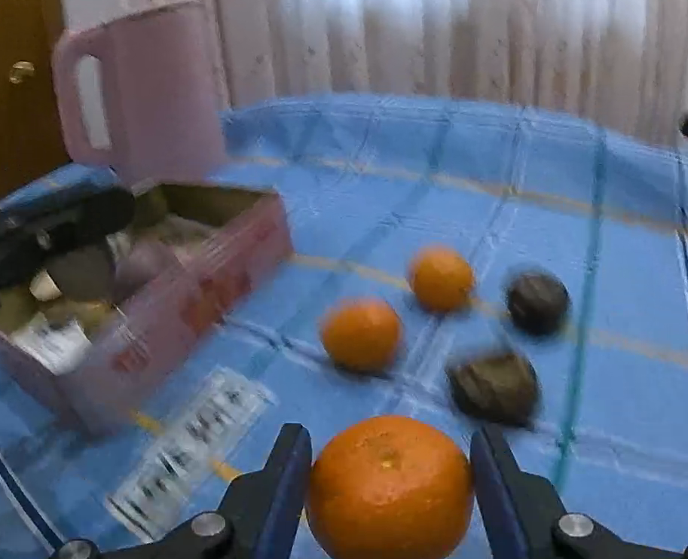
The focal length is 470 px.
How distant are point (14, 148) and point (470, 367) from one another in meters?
1.21

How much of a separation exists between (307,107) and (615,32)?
1.77 meters

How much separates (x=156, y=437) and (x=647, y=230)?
0.37 m

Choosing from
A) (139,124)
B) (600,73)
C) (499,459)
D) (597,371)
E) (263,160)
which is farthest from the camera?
(600,73)

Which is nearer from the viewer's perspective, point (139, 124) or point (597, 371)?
point (597, 371)

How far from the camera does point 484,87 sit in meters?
1.35

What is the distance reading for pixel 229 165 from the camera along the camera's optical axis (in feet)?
1.72

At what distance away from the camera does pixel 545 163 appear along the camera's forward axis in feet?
1.22

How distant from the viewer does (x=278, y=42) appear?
3.487 ft

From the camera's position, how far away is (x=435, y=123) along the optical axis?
43.6 cm

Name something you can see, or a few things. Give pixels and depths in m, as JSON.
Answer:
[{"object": "pink-sided box", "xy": [172, 325], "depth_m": 0.239}]

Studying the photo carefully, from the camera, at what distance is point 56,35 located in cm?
86.5

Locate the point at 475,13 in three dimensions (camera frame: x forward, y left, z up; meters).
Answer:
(1.238, -0.387, 0.846)

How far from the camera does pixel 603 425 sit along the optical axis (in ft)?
0.58

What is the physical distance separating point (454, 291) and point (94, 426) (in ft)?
0.67

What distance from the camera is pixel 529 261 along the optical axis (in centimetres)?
29.6

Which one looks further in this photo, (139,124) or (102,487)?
(139,124)

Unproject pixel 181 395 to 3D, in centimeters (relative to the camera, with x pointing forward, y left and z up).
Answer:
(22.5, 8.5, -5.8)
